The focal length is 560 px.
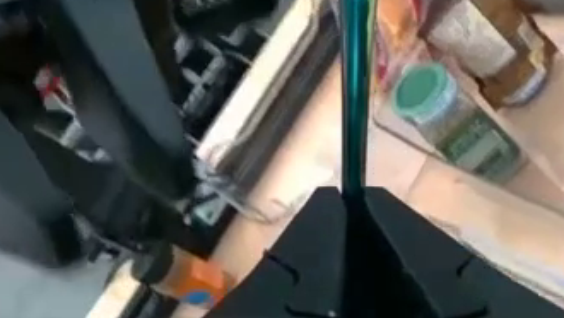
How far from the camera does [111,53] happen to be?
0.104 metres

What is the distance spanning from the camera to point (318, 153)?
0.612m

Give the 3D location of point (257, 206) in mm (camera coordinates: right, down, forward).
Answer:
(-28, 53, 649)

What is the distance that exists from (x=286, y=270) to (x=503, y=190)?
389mm

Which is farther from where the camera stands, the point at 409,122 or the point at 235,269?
the point at 235,269

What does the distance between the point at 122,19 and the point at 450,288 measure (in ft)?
0.260

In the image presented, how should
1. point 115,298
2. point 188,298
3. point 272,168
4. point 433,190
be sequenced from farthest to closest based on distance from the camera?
1. point 115,298
2. point 272,168
3. point 188,298
4. point 433,190

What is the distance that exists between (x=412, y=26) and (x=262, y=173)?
0.889ft

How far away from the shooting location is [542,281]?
366 mm

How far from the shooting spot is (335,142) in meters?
0.600

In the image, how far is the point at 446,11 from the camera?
38.6cm

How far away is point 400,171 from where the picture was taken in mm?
507

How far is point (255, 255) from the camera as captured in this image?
605 mm

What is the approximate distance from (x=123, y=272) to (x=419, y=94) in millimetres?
555

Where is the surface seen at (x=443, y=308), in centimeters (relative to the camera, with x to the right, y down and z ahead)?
(1.8, 1.6, 6.1)

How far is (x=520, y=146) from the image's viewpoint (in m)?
0.426

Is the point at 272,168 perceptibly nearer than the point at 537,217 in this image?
No
